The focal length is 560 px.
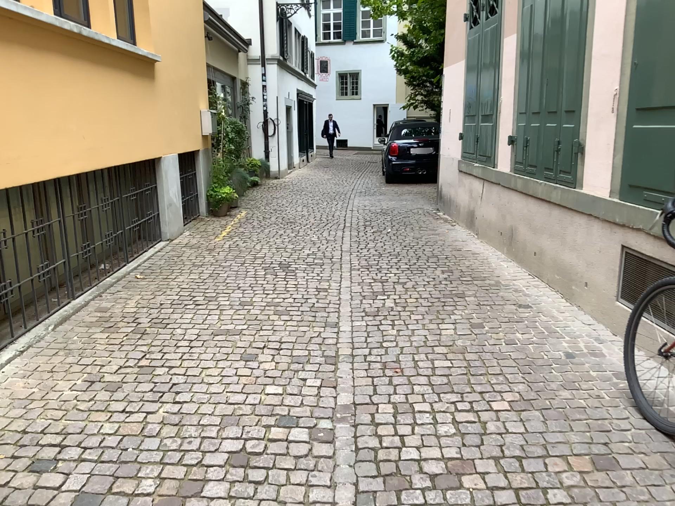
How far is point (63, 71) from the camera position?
4.10m

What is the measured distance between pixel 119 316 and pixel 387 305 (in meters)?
2.03

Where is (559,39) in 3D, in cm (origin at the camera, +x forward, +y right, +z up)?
(443, 179, 168)

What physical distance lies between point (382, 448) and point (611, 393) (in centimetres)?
128

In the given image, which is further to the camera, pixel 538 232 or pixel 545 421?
pixel 538 232

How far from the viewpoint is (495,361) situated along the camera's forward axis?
3332 millimetres

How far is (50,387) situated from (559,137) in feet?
13.1

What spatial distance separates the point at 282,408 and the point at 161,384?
73cm

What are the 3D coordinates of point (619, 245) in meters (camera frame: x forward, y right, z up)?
(3.58, 1.84, 0.05)

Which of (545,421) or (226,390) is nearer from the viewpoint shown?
(545,421)

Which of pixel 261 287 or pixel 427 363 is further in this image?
pixel 261 287

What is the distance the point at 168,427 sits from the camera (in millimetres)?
2678

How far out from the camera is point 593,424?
2633 millimetres

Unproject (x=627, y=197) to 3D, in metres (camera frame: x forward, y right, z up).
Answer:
(3.52, 1.85, 0.35)

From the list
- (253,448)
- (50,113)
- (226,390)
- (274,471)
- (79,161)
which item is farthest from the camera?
(79,161)

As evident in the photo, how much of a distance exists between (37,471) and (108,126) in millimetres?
3445

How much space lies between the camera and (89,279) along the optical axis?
473 centimetres

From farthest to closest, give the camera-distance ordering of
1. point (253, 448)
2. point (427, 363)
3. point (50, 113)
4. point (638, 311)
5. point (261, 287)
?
1. point (261, 287)
2. point (50, 113)
3. point (427, 363)
4. point (638, 311)
5. point (253, 448)

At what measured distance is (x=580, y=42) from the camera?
4.07 m

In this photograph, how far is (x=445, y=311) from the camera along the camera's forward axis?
13.9 ft

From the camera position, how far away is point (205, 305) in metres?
4.40

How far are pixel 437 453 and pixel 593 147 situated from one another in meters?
2.58

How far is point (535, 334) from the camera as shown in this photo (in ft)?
12.1
